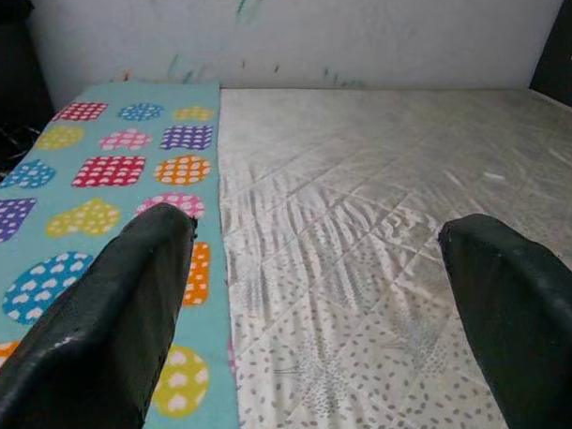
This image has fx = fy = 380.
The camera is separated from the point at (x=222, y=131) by 42.1 in.
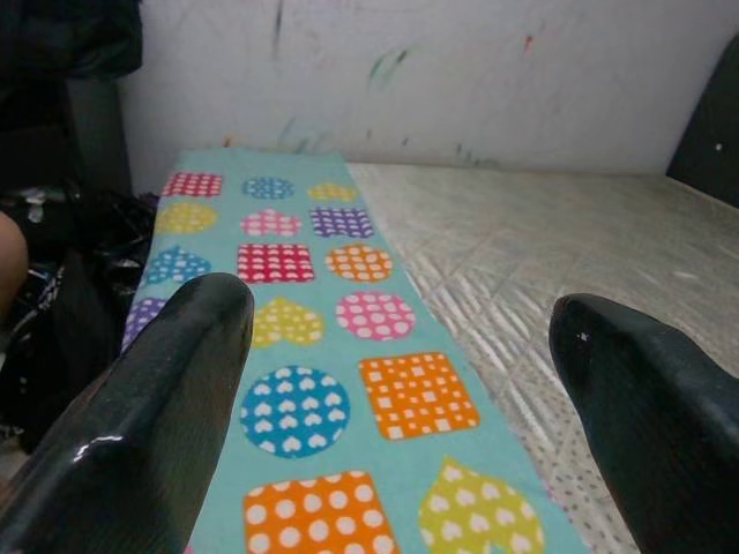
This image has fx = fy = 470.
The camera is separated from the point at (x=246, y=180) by 45.6 in.
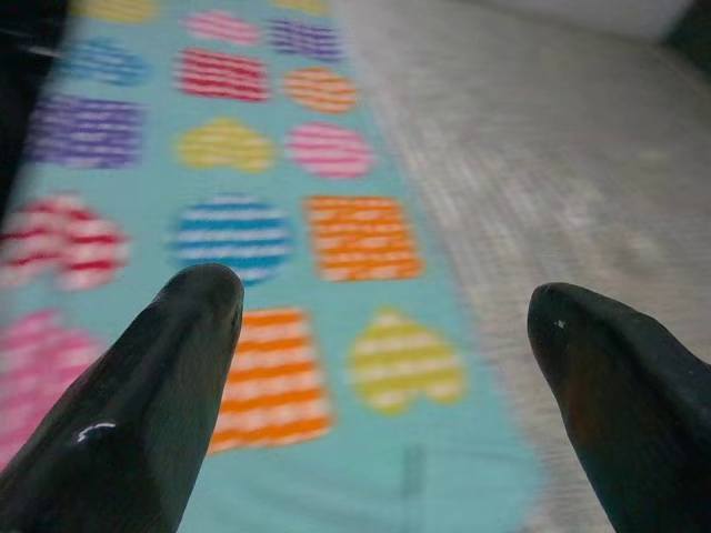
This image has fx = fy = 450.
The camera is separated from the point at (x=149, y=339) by 2.7 in.
